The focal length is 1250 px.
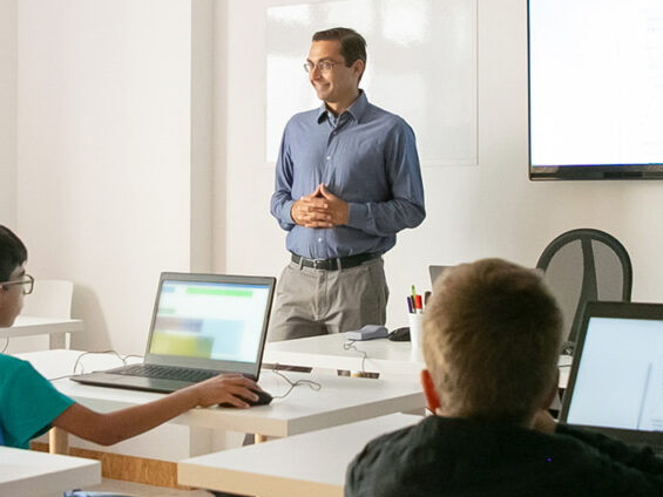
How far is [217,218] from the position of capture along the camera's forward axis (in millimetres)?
5624

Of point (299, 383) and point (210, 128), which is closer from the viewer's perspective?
point (299, 383)

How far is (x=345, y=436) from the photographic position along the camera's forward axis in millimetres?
2278

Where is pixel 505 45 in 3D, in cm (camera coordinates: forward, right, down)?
(476, 65, -77)

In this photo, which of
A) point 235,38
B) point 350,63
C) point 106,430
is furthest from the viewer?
point 235,38

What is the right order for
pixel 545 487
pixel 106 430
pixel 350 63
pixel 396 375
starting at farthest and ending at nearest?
pixel 350 63, pixel 396 375, pixel 106 430, pixel 545 487

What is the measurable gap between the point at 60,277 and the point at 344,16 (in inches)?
76.2

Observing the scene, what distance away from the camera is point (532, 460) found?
1.49 meters

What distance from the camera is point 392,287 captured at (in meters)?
5.06

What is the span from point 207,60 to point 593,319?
3743mm

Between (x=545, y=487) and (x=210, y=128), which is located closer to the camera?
(x=545, y=487)

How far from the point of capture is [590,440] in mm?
1708

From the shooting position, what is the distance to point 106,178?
5.86 meters

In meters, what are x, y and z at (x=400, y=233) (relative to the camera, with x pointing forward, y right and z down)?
(5.04, 0.28, -0.06)

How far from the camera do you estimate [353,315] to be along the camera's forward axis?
4.35 metres

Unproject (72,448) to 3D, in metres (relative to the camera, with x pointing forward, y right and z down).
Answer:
(5.74, -1.19, 0.92)

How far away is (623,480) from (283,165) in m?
3.31

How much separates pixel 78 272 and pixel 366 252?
2.02 meters

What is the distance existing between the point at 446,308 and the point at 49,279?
4725mm

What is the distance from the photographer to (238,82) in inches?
218

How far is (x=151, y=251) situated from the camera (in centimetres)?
568

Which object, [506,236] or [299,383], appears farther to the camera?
[506,236]

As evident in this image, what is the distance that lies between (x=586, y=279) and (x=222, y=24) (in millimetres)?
2358
